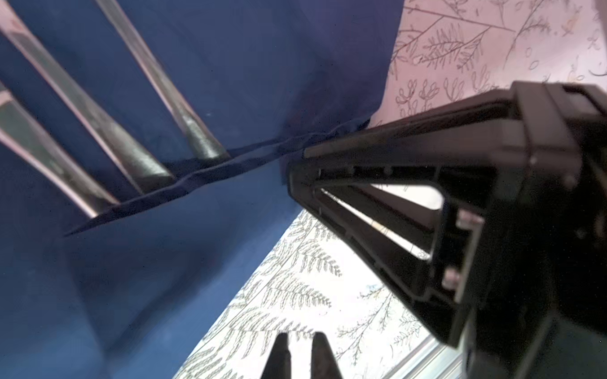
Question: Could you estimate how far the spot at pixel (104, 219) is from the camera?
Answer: 0.100 m

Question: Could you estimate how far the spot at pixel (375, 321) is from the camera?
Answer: 0.193 m

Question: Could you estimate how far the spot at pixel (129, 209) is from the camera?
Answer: 0.104 m

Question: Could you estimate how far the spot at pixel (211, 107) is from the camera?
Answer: 0.114 m

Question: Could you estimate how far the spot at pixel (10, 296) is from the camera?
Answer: 0.100 m

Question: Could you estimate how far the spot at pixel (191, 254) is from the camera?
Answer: 0.117 m

